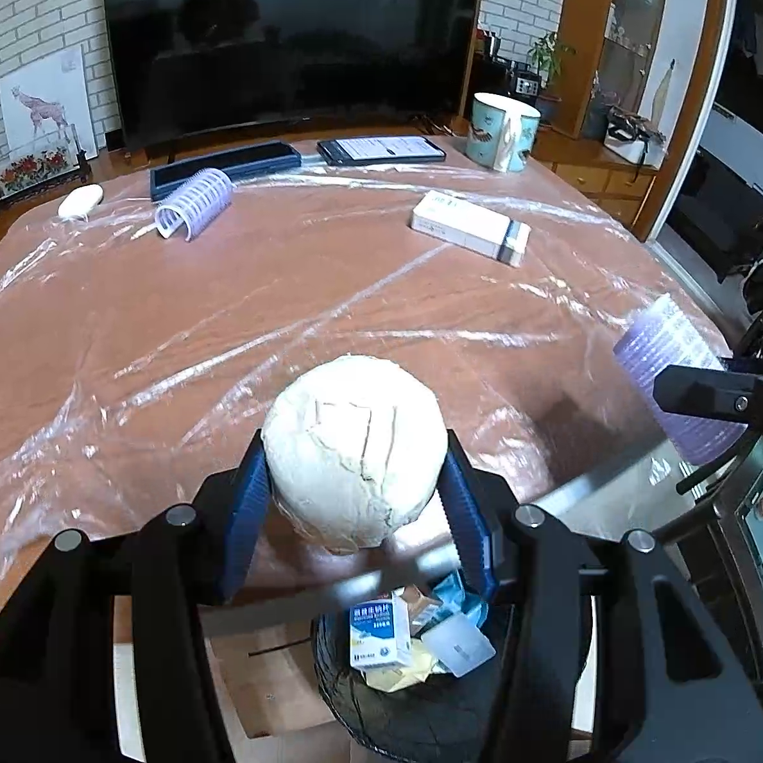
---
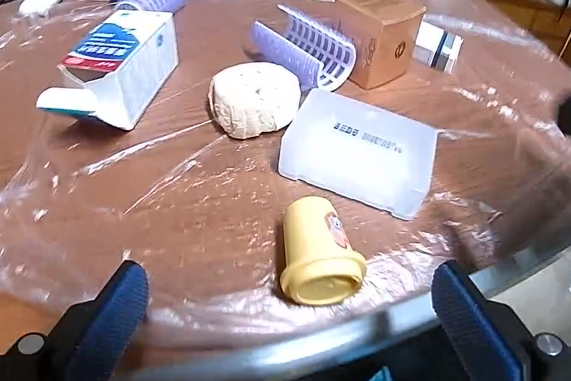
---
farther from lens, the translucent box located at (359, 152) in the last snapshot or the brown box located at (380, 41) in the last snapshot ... the brown box
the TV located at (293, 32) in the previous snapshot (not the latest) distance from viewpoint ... 93.1 centimetres
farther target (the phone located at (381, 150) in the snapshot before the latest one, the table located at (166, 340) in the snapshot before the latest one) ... the phone
